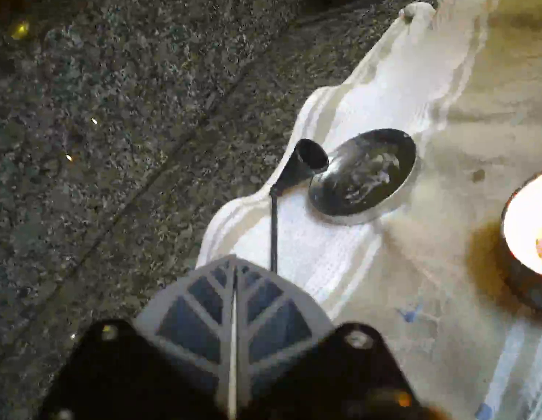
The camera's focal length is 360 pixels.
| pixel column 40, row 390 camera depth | 33 cm |
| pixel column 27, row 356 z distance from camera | 38 cm |
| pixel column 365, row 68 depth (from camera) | 37 cm |
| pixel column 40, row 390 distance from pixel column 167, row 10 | 53 cm |
